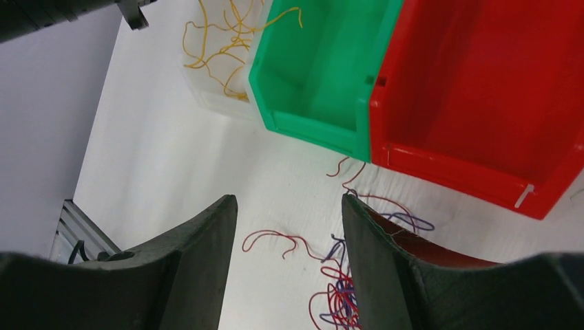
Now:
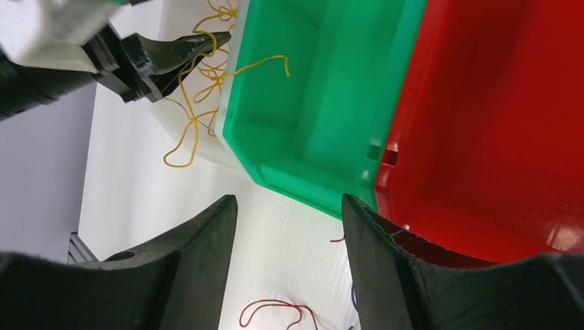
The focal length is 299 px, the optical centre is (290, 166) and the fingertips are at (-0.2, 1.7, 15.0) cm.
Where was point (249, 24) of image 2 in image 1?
out of view
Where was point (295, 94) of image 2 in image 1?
[305, 57]
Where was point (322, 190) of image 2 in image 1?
[325, 126]
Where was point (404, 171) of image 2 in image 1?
[391, 95]
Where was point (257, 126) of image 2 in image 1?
[275, 77]
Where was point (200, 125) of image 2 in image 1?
[219, 84]
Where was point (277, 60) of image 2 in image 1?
[293, 13]
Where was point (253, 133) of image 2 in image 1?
[271, 81]
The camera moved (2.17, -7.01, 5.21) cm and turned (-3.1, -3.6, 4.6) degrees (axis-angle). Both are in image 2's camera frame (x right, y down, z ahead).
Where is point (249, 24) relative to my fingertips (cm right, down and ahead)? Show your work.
In image 1: out of view, so can't triangulate
Estimated depth ≈ 20.5 cm
Right of the camera = (x - centre x) × depth / focal length = (249 - 290) × 20.5 / 299 = -2.8 cm
Down from the camera = (y - centre y) × depth / focal length = (24 - 166) × 20.5 / 299 = -9.7 cm
Offset = (right, down, depth) - fingertips = (-2.8, -9.7, 20.5) - (-0.2, 1.7, 15.0) = (-2.6, -11.4, 5.5) cm
Between the fingers? no
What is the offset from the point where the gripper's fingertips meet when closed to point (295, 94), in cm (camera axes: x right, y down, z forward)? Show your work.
In image 1: (305, 57)
Lens distortion: small
Corrected for the turn = (305, 57) rotated by (3.1, 3.6, -4.6) degrees = (315, 36)
Disparity in y = 36 - 94 = -58 px
Pixels from centre = 36 - 166 = -130 px
Depth = (focal length × move down - pixels from centre × move ahead) / disparity = (299 × (-7.01) - (-130) × 5.21) / (-58) = (-2095.99 - (-677.3)) / (-58) = -1418.69 / (-58) = 24.5 cm
Right of the camera = (x - centre x) × depth / focal length = (295 - 290) × 24.5 / 299 = 0.4 cm
Down from the camera = (y - centre y) × depth / focal length = (94 - 166) × 24.5 / 299 = -5.9 cm
Offset = (right, down, depth) - fingertips = (0.4, -5.9, 24.5) - (-0.2, 1.7, 15.0) = (0.6, -7.6, 9.5) cm
Between the fingers? no
